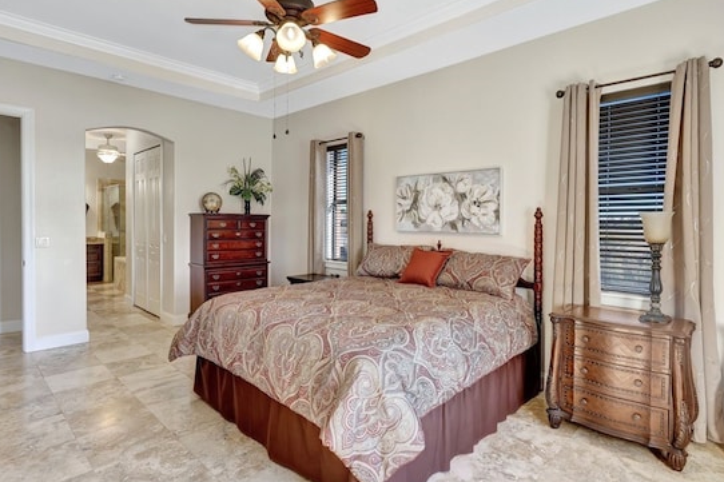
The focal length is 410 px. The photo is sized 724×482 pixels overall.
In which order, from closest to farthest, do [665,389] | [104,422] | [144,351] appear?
[665,389], [104,422], [144,351]

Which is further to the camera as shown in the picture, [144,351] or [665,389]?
[144,351]

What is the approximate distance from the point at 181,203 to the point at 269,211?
128 centimetres

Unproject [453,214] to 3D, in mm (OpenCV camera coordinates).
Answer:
(877, -262, 3882)

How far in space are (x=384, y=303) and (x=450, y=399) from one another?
29.4 inches

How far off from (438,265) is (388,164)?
1.45 meters

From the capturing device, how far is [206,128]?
5.35 meters

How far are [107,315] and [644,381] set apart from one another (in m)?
6.19

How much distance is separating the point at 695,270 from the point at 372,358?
2.13 meters

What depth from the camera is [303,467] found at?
7.19 ft

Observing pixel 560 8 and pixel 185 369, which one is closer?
pixel 560 8

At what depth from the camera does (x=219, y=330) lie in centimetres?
276

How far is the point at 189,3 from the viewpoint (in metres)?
3.19

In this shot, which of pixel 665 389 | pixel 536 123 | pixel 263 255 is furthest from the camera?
pixel 263 255

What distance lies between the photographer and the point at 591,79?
302cm

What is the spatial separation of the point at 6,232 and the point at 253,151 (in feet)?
10.2

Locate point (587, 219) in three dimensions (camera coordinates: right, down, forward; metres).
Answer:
(1.67, -0.16, 3.01)

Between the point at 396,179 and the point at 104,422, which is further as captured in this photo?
the point at 396,179

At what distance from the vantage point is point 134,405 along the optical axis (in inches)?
120

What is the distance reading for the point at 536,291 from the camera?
10.9ft

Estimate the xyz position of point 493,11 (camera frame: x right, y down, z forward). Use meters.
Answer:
(0.99, -1.73, 2.98)

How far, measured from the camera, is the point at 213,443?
2.55 m

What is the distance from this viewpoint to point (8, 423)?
2.74 m
